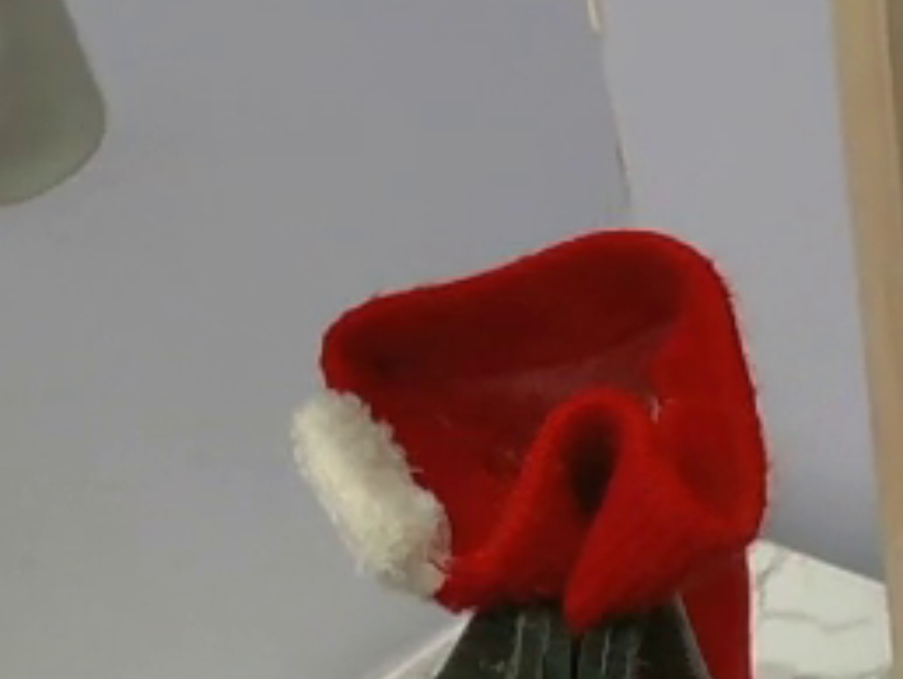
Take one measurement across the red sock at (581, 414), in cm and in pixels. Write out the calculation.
Physical size ≈ 3.8 cm
Edge pixels: (512, 600), (648, 236)
Size in pixels = √((648 - 512)² + (600 - 236)²) = 389 px
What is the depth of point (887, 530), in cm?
34.1
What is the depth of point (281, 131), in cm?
62.3
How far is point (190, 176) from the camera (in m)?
0.59
